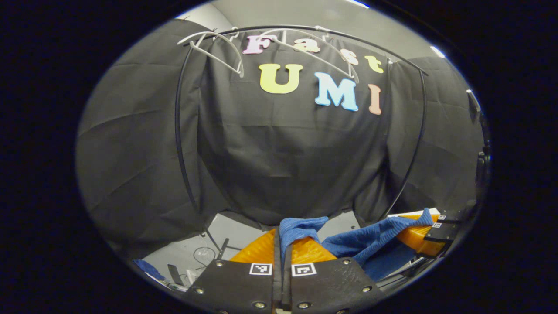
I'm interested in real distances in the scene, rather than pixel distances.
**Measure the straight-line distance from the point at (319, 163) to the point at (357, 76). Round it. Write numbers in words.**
Eighty-two centimetres

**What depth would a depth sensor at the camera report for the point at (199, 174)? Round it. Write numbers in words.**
One hundred ten centimetres

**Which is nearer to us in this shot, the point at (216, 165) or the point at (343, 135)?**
The point at (343, 135)

